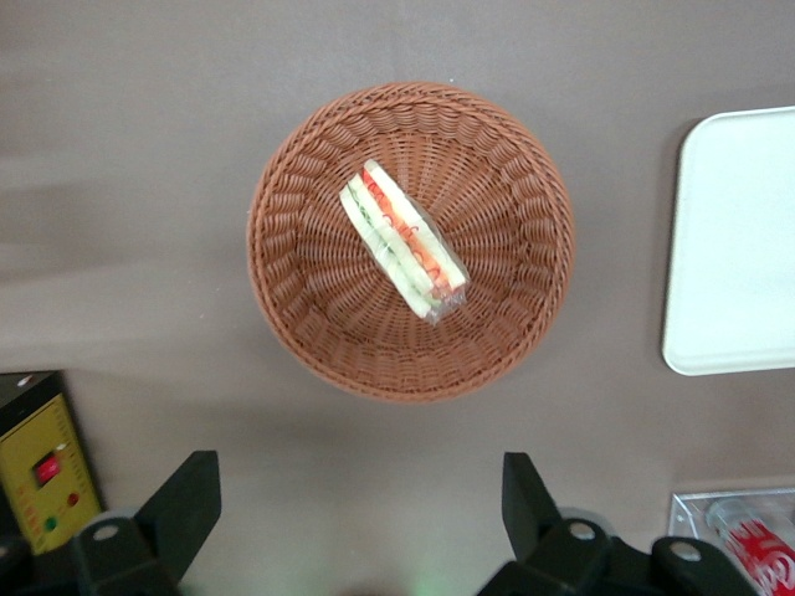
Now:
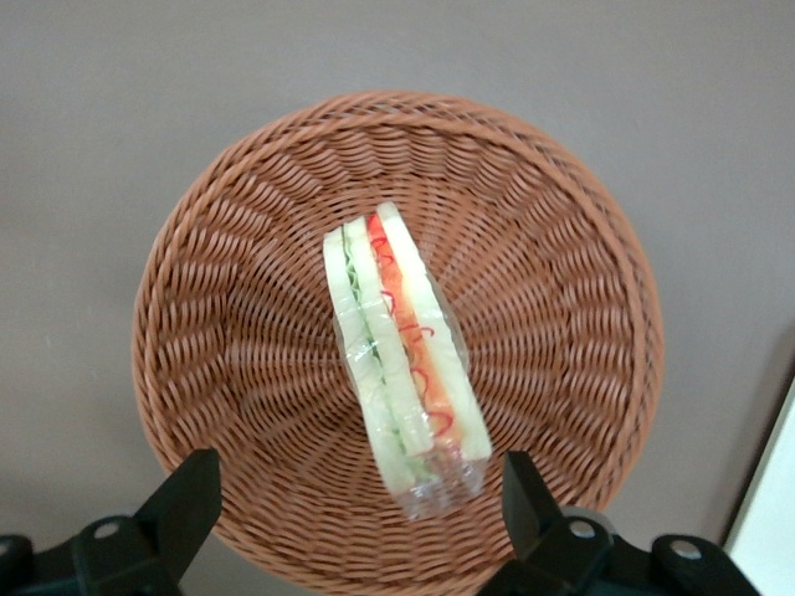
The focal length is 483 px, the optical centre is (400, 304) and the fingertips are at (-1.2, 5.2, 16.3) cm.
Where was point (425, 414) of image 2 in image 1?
[425, 272]
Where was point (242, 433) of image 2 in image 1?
[335, 330]
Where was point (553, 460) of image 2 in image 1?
[528, 282]
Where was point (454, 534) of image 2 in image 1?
[482, 347]
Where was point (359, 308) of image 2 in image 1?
[373, 229]
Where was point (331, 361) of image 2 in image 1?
[371, 268]
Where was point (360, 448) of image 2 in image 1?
[408, 315]
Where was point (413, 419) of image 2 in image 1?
[419, 276]
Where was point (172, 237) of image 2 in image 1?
[255, 227]
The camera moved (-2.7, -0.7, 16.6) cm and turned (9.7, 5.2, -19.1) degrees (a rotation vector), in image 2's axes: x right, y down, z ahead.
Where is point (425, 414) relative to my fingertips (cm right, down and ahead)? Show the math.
Same point in image 1: (425, 272)
Lens distortion: small
Without the rotation = (425, 272) rotated by (-9.7, -5.2, 19.1) degrees = (377, 355)
Parallax in y = 355 - 414 = -59 px
Pixels from centre = 355 - 304 = 51 px
Depth = (focal length · move down - pixels from centre · move ahead) / parallax = (483 · (-0.7) - 51 · 16.6) / (-59) = (-338.1 - 846.6) / (-59) = -1184.7 / (-59) = 20.1 cm
Right of the camera = (x - centre x) · depth / focal length = (425 - 400) · 20.1 / 483 = 1.0 cm
Down from the camera = (y - centre y) · depth / focal length = (414 - 304) · 20.1 / 483 = 4.6 cm
From the fingertips = (right, down, depth) - fingertips = (1.0, 4.6, 20.1) - (-1.2, 5.2, 16.3) = (2.2, -0.6, 3.8) cm
Would the fingertips close on that exact spot? no
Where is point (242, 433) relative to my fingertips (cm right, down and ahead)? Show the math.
Same point in image 1: (335, 330)
Lens distortion: small
Without the rotation = (335, 330) rotated by (-9.7, -5.2, 19.1) degrees = (270, 382)
Parallax in y = 382 - 433 = -51 px
Pixels from centre = 382 - 304 = 78 px
Depth = (focal length · move down - pixels from centre · move ahead) / parallax = (483 · (-0.7) - 78 · 16.6) / (-51) = (-338.1 - 1294.8) / (-51) = -1632.9 / (-51) = 32.0 cm
Right of the camera = (x - centre x) · depth / focal length = (242 - 400) · 32.0 / 483 = -10.5 cm
Down from the camera = (y - centre y) · depth / focal length = (433 - 304) · 32.0 / 483 = 8.5 cm
From the fingertips = (right, down, depth) - fingertips = (-10.5, 8.5, 32.0) - (-1.2, 5.2, 16.3) = (-9.3, 3.3, 15.7) cm
Would the fingertips close on that exact spot? no
